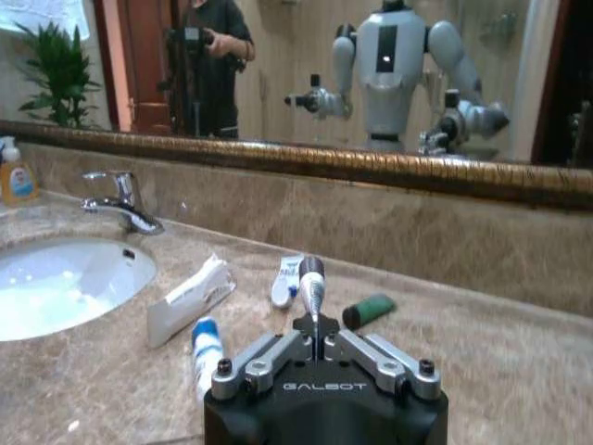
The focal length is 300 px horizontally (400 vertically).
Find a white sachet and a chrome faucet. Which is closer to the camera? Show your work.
White sachet: at (191, 297), depth ≈ 46.5 cm
Chrome faucet: at (121, 198), depth ≈ 74.1 cm
Comparison: 46.5 < 74.1
Answer: white sachet
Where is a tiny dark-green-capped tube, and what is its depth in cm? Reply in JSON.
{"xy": [368, 311], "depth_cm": 46.9}
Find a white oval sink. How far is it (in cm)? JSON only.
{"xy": [56, 283], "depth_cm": 71.7}
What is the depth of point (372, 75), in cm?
126.8
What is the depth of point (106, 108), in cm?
165.8
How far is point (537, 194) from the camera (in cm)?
46.3
